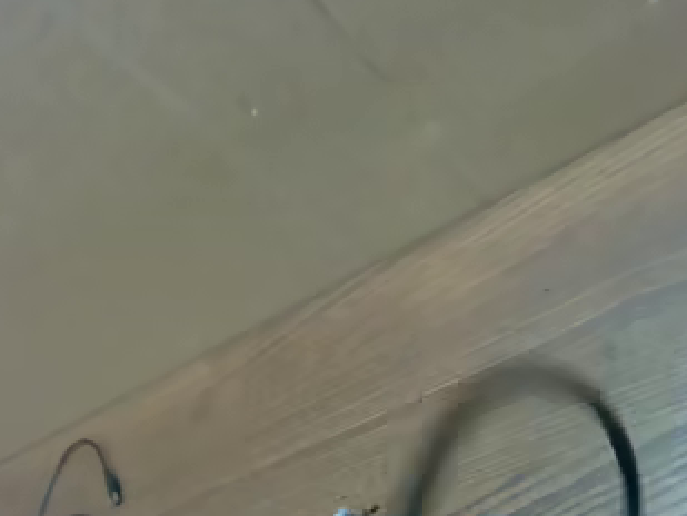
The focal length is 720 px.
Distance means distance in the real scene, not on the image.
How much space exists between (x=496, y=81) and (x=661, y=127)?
0.501 ft

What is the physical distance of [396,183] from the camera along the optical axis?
650 mm

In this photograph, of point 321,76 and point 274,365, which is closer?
point 321,76

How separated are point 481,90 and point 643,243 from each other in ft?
0.582

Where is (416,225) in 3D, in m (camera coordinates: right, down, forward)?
(0.072, -0.030, 0.695)

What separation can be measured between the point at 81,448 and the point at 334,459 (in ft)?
1.354

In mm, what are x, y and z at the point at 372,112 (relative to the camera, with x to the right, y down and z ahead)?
(24, -116, 585)

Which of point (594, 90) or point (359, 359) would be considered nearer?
point (594, 90)

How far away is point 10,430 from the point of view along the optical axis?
94.6cm

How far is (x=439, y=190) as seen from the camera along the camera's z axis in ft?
2.172

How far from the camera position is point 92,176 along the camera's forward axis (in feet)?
2.017

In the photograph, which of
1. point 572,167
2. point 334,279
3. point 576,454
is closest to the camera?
point 576,454

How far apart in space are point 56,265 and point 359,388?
0.310m

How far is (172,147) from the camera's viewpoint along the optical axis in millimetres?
598

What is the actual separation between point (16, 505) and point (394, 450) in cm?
58.6

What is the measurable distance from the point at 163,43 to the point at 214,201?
16.3 centimetres

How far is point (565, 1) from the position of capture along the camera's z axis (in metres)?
0.520

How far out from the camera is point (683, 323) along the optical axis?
0.511m

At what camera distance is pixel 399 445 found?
61.5 cm

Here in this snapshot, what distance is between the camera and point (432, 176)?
649mm

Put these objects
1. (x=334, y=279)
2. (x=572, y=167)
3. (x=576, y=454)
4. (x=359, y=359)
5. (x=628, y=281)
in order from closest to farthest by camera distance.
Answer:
(x=576, y=454), (x=628, y=281), (x=572, y=167), (x=359, y=359), (x=334, y=279)

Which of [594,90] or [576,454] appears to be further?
[594,90]

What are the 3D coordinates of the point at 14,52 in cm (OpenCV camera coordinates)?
(-22.7, -14.2, 51.8)
